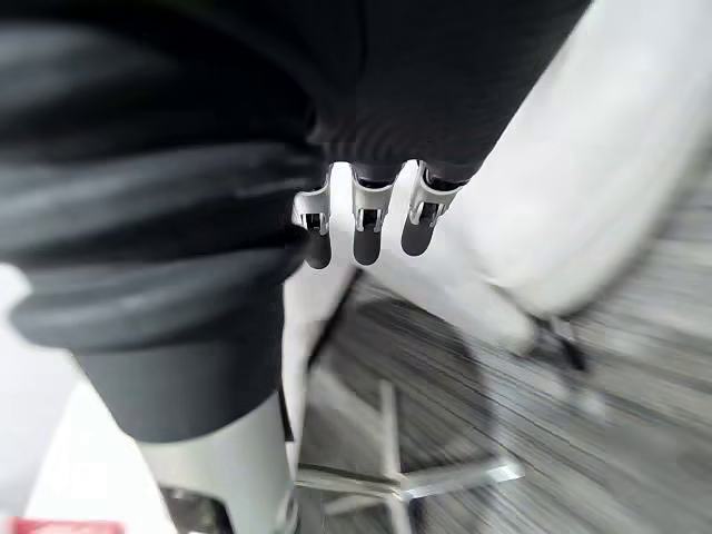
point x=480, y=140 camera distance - 7.0 cm
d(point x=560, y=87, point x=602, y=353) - 42.0 cm
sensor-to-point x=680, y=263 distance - 51.7 cm
